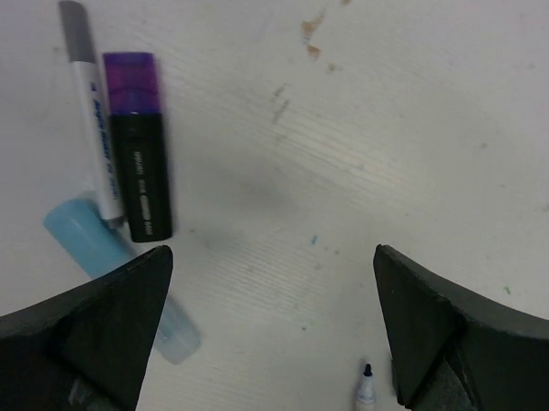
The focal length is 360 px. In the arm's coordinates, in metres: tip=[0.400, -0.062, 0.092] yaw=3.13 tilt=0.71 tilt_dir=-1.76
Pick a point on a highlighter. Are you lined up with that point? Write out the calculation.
Highlighter: at (130, 71)
Going straight down, the gripper lands at: (263, 214)
Offset right in the image: about -0.071 m
Offset up in the image: about 0.082 m
Image right, in the arm's axes = (cos(yaw), sin(yaw)) = (cos(3.13), sin(3.13)) = (-1.000, 0.012)
Image up, in the arm's axes = (-sin(yaw), cos(yaw)) = (-0.012, -1.000)
Move = offset right * image right + offset up * image up = -0.071 * (-1.000, 0.012) + 0.082 * (-0.012, -1.000) = (0.070, -0.083) m
Target = tip + move = (0.400, -0.062) + (0.070, -0.083) = (0.470, -0.145) m
Distance to move = sqrt(0.070^2 + (-0.083)^2) = 0.109 m
Lined up (within 0.02 m)? 0.109 >= 0.02, so no
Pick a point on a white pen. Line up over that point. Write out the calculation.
White pen: at (74, 15)
Going straight down, the gripper lands at: (263, 214)
Offset right in the image: about -0.099 m
Offset up in the image: about 0.111 m
Image right, in the arm's axes = (cos(yaw), sin(yaw)) = (cos(3.13), sin(3.13)) = (-1.000, 0.012)
Image up, in the arm's axes = (-sin(yaw), cos(yaw)) = (-0.012, -1.000)
Move = offset right * image right + offset up * image up = -0.099 * (-1.000, 0.012) + 0.111 * (-0.012, -1.000) = (0.098, -0.112) m
Target = tip + move = (0.400, -0.062) + (0.098, -0.112) = (0.498, -0.174) m
Distance to move = sqrt(0.098^2 + (-0.112)^2) = 0.149 m
Lined up before the move (within 0.02 m)? 0.149 >= 0.02, so no
